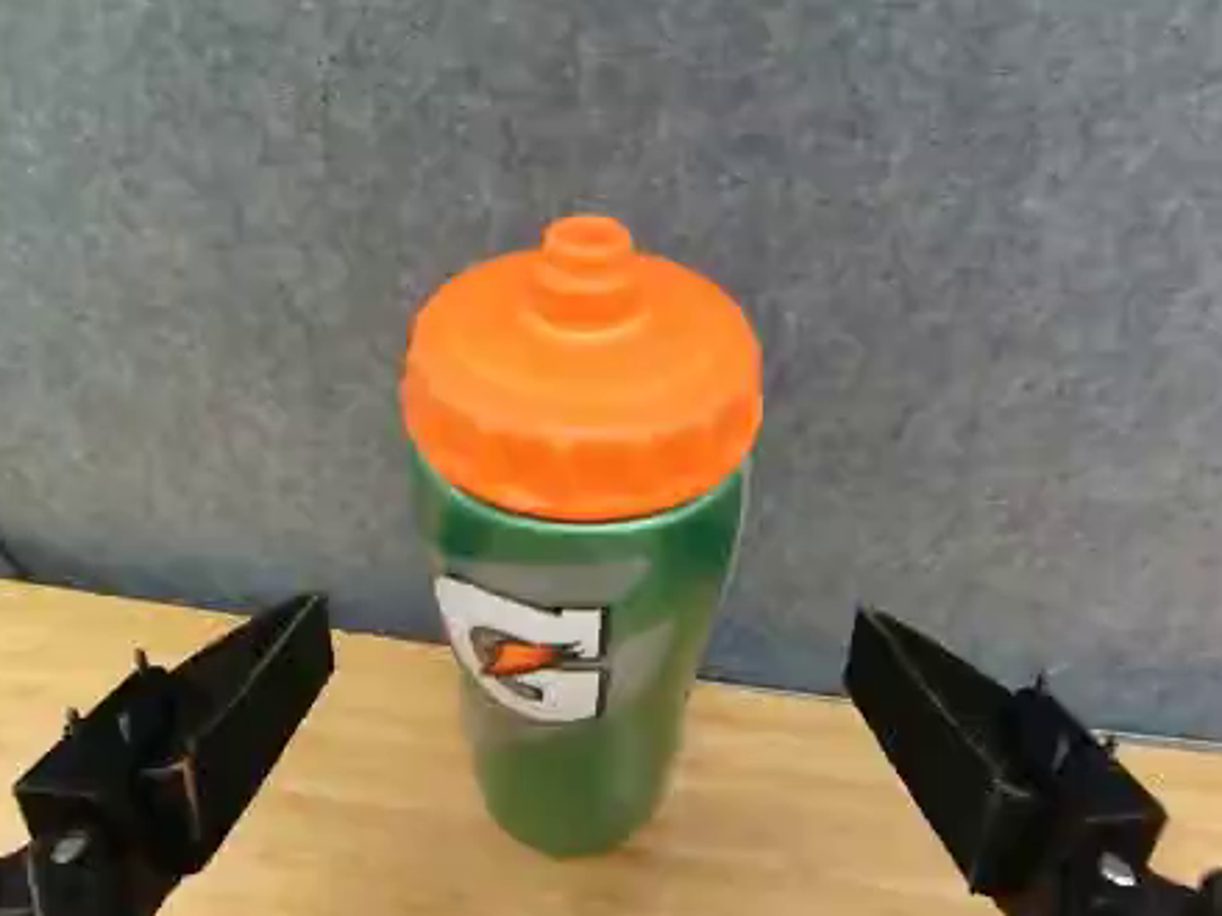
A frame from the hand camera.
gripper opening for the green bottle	6.2 cm
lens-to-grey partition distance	16.7 cm
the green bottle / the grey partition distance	17.0 cm
